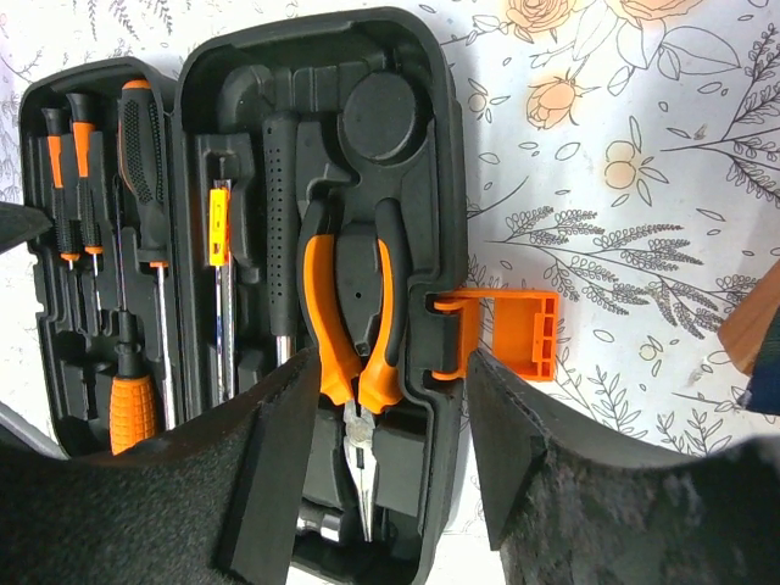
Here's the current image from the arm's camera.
Query: If the pliers at pixel (x=369, y=389) is tapped gently on its left side as the camera sees it, so it shifts a bit, are the orange latch at pixel (x=524, y=313) and the pliers at pixel (x=369, y=389) closer together or further apart afterwards?
Result: Closer together.
Query: In a Ken Burns effect going from the pliers at pixel (x=369, y=389) to the orange latch at pixel (x=524, y=313), does the view drift left or right?
Result: Right.
